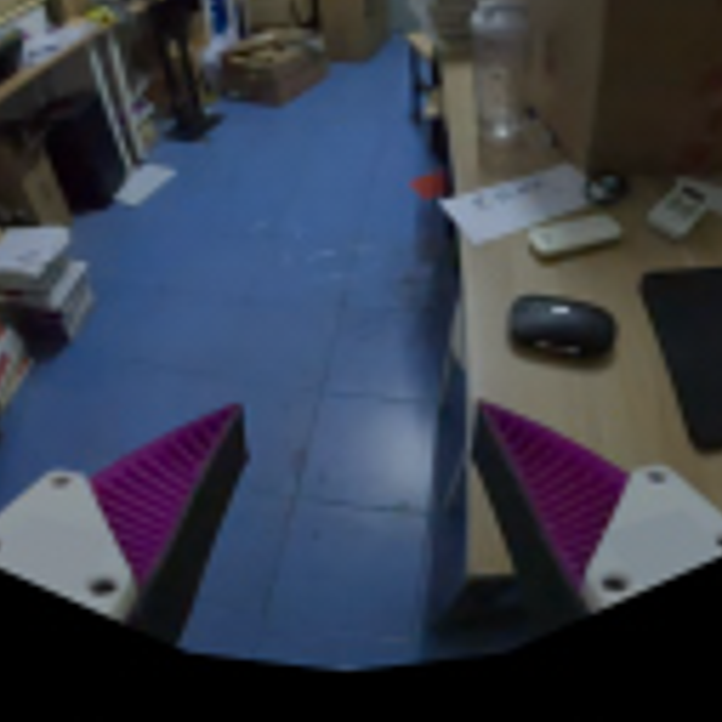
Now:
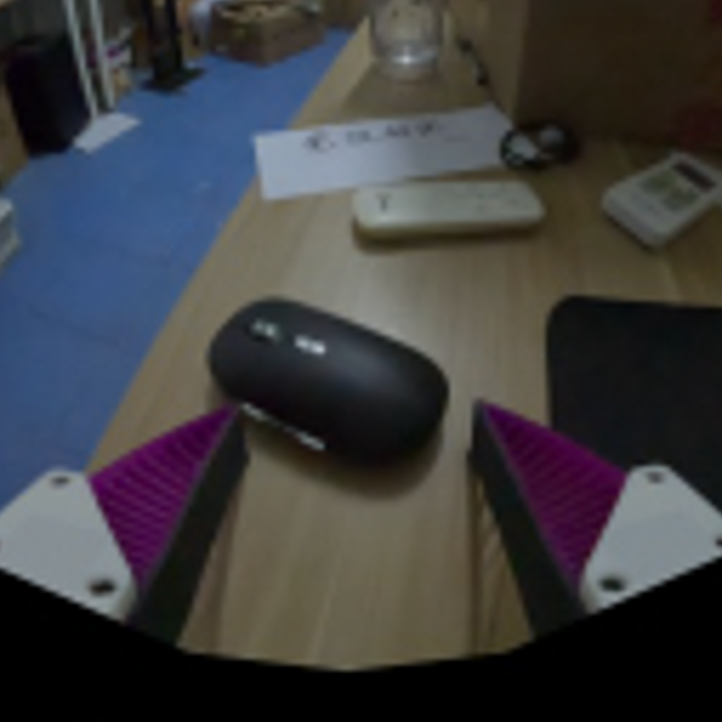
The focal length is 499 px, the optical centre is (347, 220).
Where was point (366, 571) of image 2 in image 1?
[610, 401]
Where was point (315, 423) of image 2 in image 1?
[573, 343]
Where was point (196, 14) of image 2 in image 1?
[205, 61]
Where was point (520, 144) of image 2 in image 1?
[594, 189]
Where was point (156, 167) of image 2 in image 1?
[208, 214]
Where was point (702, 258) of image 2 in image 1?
[705, 243]
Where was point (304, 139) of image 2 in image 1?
[470, 200]
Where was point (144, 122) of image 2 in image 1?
[180, 171]
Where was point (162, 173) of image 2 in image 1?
[215, 218]
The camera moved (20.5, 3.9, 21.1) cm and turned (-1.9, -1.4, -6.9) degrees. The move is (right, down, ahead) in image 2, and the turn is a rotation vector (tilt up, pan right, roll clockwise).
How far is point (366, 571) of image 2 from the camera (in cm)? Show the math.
In image 1: (610, 401)
Lens distortion: too large to triangulate
Depth ~ 14.8 cm
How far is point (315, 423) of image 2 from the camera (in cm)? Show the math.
In image 1: (573, 343)
Lens distortion: too large to triangulate
Depth ~ 18.1 cm
